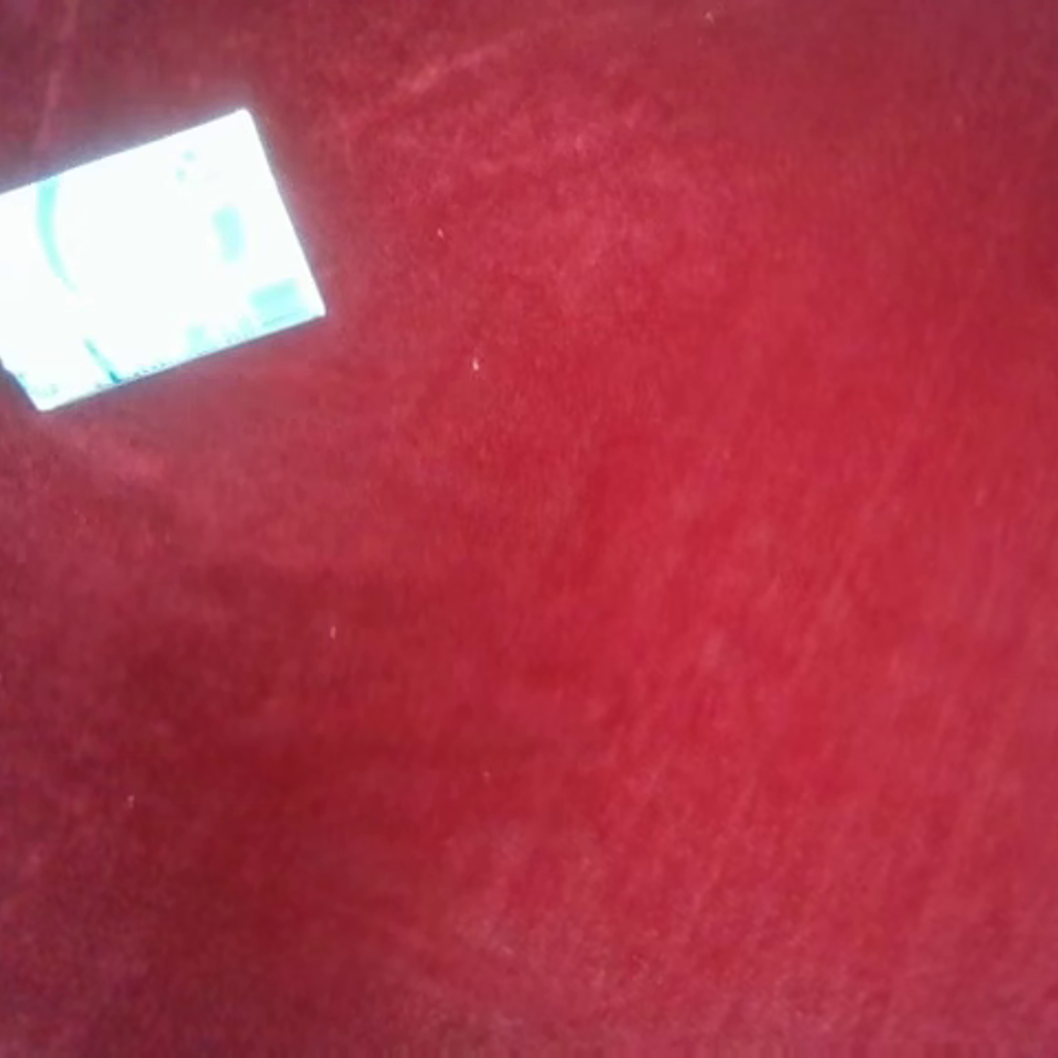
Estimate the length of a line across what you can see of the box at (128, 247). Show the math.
Actual span ≈ 7.4 cm
Edges: (98, 159), (170, 370)
Span in the image = √((170 − 98)² + (370 − 159)²) = 223 px
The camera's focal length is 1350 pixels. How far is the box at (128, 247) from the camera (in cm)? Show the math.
Depth = focal length × actual span / span in the image = 1350 × 7.4 / 223 = 44.8 cm
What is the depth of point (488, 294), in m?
0.500
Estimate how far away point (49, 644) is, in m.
0.446
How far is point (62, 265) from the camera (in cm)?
45.8
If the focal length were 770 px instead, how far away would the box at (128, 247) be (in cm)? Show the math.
Depth = focal length × actual span / span in the image = 770 × 7.4 / 223 = 25.6 cm
